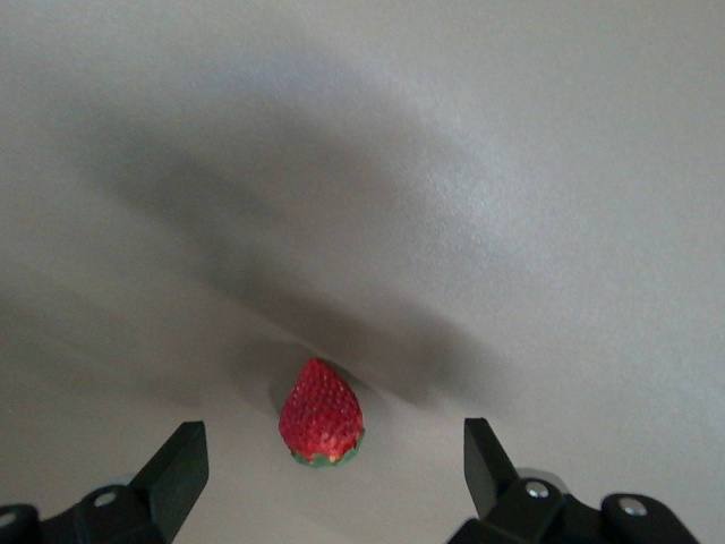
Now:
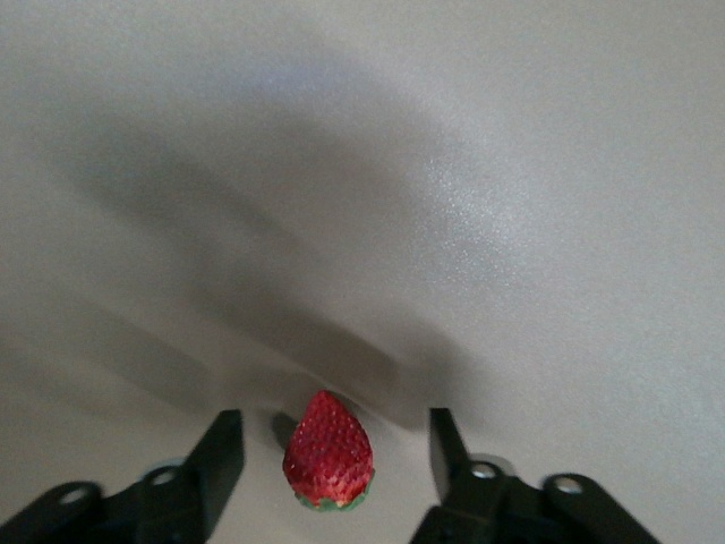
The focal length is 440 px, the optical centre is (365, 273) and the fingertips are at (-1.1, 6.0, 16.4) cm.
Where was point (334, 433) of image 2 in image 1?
[325, 395]
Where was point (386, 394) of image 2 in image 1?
[382, 368]
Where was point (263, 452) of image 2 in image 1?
[261, 418]
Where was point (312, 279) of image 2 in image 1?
[308, 261]
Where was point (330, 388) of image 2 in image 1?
[322, 356]
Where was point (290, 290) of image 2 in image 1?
[286, 270]
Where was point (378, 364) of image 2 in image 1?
[376, 342]
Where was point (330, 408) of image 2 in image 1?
[321, 373]
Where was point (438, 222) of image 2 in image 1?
[433, 213]
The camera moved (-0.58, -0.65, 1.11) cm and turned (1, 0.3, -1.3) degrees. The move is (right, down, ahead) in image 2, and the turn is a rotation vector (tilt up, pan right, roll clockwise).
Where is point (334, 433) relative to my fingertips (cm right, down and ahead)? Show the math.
Match in image 1: (325, 395)
Lens distortion: small
Without the rotation = (325, 395) rotated by (-1, -0.3, 1.3) degrees = (320, 402)
Disparity in y = 402 - 433 = -31 px
Pixels from centre = 402 - 273 = 129 px
Depth = (focal length · move down - pixels from centre · move ahead) / disparity = (440 · (-0.65) - 129 · 1.11) / (-31) = (-286 - 143.19) / (-31) = -429.19 / (-31) = 13.8 cm
Right of the camera = (x - centre x) · depth / focal length = (334 - 365) · 13.8 / 440 = -1.0 cm
Down from the camera = (y - centre y) · depth / focal length = (433 - 273) · 13.8 / 440 = 5.0 cm
From the fingertips = (right, down, depth) - fingertips = (-1.0, 5.0, 13.8) - (-1.1, 6.0, 16.4) = (0.1, -1.0, -2.6) cm
Between the fingers? maybe
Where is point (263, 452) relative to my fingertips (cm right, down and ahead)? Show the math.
Match in image 1: (261, 418)
Lens distortion: small
Without the rotation = (261, 418) rotated by (-1, -0.3, 1.3) degrees = (255, 424)
Disparity in y = 424 - 452 = -28 px
Pixels from centre = 424 - 273 = 151 px
Depth = (focal length · move down - pixels from centre · move ahead) / disparity = (440 · (-0.65) - 151 · 1.11) / (-28) = (-286 - 167.61) / (-28) = -453.61 / (-28) = 16.2 cm
Right of the camera = (x - centre x) · depth / focal length = (263 - 365) · 16.2 / 440 = -3.8 cm
Down from the camera = (y - centre y) · depth / focal length = (452 - 273) · 16.2 / 440 = 6.6 cm
From the fingertips = (right, down, depth) - fingertips = (-3.8, 6.6, 16.2) - (-1.1, 6.0, 16.4) = (-2.7, 0.6, -0.2) cm
Between the fingers? maybe
